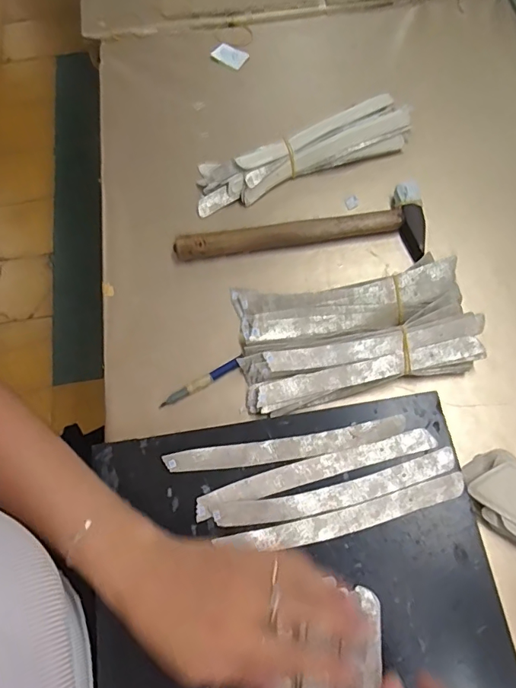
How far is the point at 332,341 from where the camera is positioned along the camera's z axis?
0.418m

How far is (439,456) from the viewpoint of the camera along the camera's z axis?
378 mm

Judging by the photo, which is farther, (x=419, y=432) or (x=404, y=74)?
(x=404, y=74)

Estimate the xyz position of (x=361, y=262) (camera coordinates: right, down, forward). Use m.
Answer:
(0.105, -0.083, 0.471)

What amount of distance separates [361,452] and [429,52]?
510 millimetres

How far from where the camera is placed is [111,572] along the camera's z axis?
0.300 metres

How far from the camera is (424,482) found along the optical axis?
1.219 ft

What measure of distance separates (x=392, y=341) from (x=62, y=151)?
1478mm

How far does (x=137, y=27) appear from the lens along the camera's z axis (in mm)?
598

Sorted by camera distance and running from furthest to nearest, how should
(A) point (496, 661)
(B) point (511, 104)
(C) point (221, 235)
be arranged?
(B) point (511, 104) > (C) point (221, 235) > (A) point (496, 661)

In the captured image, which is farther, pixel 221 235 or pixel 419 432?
pixel 221 235

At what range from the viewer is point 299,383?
0.411m

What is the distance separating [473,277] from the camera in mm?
453

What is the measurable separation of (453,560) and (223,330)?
10.79 inches

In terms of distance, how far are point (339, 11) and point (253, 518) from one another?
0.628 meters

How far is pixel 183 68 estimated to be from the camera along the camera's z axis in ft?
1.861

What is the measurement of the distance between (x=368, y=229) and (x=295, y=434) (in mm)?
227

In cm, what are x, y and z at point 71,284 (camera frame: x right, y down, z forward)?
(-50.8, -16.3, 126.1)

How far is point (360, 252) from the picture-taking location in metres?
0.474

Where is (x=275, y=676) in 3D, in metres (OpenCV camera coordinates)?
(0.010, 0.201, 0.280)

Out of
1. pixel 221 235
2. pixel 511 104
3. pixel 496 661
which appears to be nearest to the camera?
pixel 496 661

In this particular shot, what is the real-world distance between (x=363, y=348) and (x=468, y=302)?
121 millimetres

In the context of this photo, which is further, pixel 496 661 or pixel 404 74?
pixel 404 74
